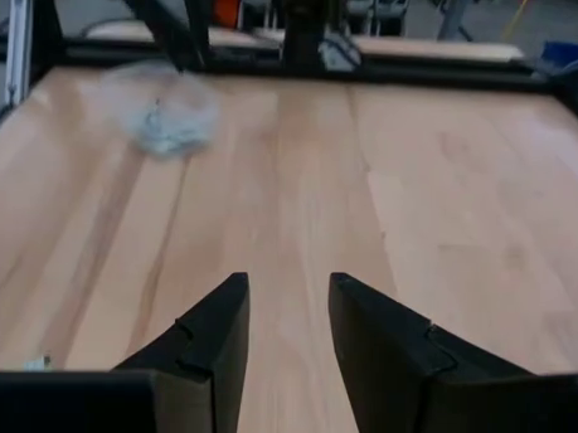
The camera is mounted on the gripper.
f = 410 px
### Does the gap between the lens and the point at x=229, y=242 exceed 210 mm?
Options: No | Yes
Yes

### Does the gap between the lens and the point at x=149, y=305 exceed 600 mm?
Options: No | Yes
No

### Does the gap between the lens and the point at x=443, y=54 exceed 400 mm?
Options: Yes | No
Yes

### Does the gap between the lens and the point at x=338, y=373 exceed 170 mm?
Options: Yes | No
Yes

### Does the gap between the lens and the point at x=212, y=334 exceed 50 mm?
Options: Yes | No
Yes

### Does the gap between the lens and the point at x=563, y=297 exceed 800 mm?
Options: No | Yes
No

